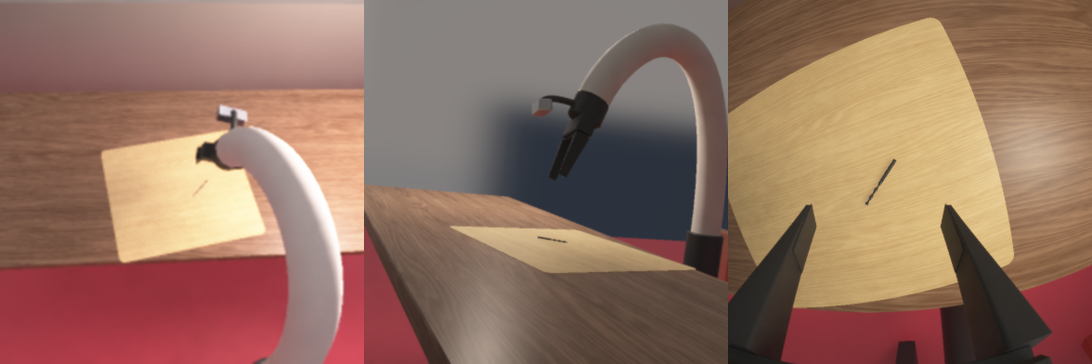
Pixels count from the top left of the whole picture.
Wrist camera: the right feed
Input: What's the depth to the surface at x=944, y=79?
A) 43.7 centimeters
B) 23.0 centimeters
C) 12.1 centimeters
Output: B)
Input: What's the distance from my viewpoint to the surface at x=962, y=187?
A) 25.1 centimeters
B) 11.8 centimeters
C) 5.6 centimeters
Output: A)
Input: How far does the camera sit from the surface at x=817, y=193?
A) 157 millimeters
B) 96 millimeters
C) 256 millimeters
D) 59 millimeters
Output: C)
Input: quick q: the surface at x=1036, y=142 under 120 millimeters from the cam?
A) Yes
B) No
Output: B)
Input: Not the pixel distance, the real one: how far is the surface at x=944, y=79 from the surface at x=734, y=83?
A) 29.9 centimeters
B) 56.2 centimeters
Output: A)
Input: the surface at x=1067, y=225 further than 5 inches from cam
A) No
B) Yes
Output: B)
